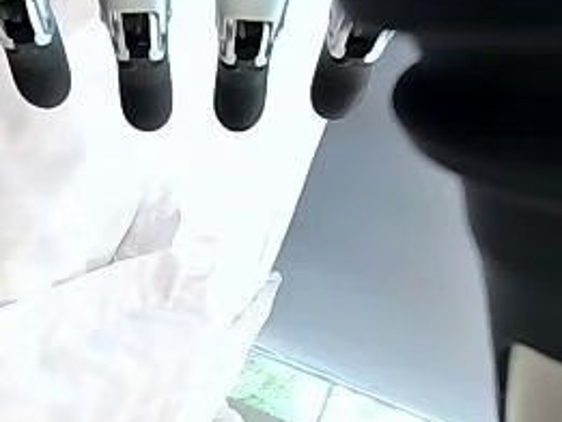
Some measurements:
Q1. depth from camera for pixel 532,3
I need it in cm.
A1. 6 cm

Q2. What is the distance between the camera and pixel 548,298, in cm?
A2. 7 cm

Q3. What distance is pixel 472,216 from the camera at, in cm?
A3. 8 cm

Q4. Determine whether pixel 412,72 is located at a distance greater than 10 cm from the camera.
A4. no

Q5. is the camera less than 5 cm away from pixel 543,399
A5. no

